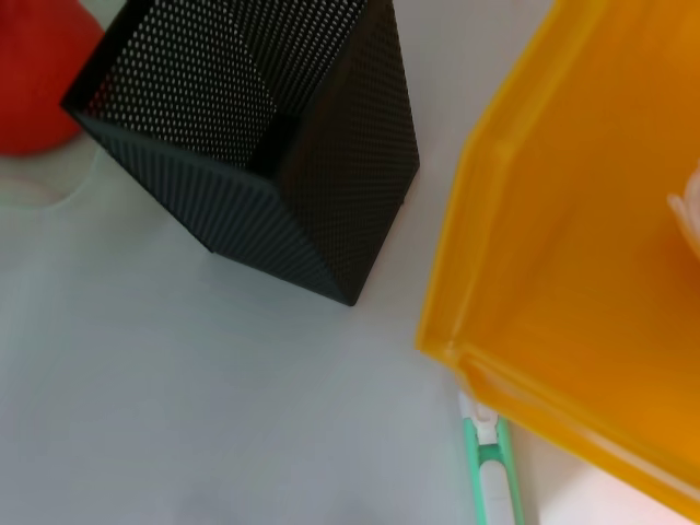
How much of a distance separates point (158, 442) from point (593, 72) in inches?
7.97

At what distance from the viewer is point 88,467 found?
0.261 m

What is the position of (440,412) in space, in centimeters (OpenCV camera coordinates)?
(3.0, 5.5, 24.5)

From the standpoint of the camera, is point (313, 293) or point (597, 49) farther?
point (313, 293)

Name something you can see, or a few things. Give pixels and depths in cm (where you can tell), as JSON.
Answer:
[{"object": "black mesh pen holder", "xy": [263, 142]}, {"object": "yellow trash can", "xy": [569, 272], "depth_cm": 25.6}, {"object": "green art knife", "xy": [487, 464], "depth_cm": 22.3}]

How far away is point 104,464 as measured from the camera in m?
0.260

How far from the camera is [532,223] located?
8.51 inches

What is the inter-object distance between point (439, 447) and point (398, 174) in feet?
0.344

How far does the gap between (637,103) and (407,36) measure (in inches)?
4.22

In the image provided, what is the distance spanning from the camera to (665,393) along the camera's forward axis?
0.233m

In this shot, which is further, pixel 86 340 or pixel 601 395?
pixel 86 340

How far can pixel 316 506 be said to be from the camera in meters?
0.240

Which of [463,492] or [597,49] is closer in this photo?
[597,49]

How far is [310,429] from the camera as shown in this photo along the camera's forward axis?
0.251m

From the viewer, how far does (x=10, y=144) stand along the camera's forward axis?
0.302 metres

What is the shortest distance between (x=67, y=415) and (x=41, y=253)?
7.8cm

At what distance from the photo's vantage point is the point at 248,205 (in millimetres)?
196

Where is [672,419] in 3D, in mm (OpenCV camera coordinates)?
(108, 53, 230)
